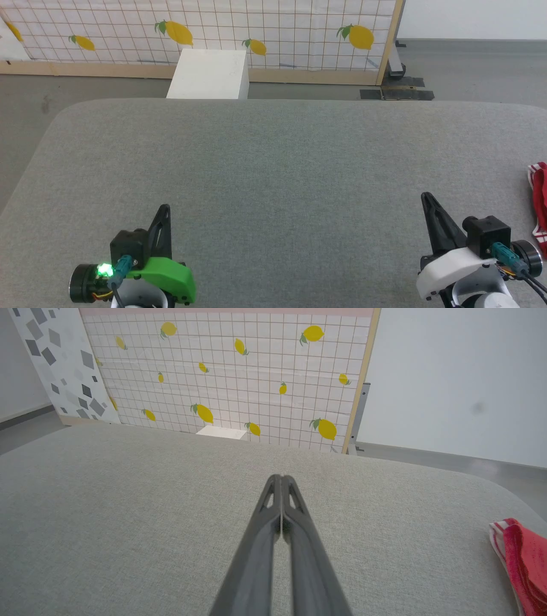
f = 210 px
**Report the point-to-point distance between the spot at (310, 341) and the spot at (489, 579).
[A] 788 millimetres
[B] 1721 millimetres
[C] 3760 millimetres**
[A] 788 millimetres

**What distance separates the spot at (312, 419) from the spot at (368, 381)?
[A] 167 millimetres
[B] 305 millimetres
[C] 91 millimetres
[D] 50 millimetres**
[B] 305 millimetres

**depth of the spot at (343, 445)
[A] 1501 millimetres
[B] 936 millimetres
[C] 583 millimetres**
[B] 936 millimetres

